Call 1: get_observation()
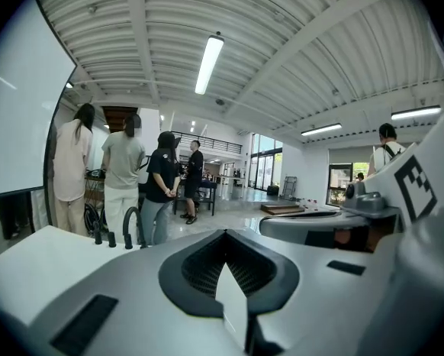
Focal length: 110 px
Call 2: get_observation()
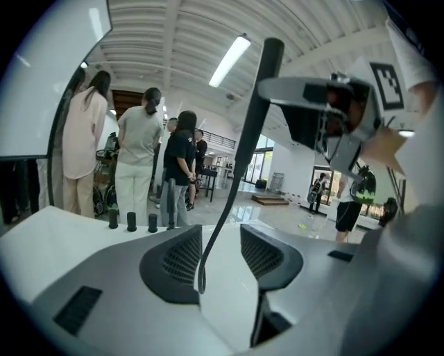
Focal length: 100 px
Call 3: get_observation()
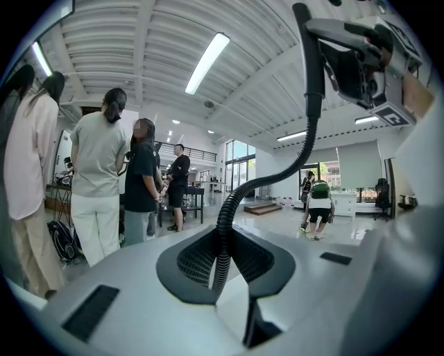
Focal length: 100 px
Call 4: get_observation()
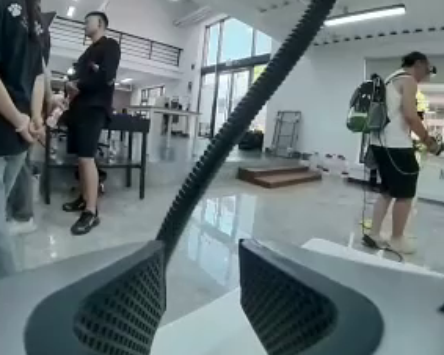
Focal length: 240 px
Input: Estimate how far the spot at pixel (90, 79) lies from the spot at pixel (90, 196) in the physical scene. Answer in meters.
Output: 0.88 m
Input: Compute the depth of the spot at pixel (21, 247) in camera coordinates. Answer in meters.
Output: 1.14 m
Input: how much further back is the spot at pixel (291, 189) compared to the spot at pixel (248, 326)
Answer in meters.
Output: 3.15 m
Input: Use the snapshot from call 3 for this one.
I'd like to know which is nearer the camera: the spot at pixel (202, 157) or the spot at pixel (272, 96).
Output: the spot at pixel (272, 96)
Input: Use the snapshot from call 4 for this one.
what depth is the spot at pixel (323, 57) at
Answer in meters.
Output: 4.24 m
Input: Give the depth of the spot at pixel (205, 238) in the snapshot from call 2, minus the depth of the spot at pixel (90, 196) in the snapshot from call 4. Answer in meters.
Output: -1.14 m
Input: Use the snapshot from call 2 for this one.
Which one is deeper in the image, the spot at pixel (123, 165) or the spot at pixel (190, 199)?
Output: the spot at pixel (190, 199)
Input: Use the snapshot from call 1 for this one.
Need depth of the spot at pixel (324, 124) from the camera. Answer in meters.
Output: 2.39 m
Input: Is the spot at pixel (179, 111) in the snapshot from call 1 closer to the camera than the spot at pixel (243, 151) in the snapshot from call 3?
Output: yes
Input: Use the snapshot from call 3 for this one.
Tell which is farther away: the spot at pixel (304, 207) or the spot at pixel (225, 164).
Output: the spot at pixel (225, 164)
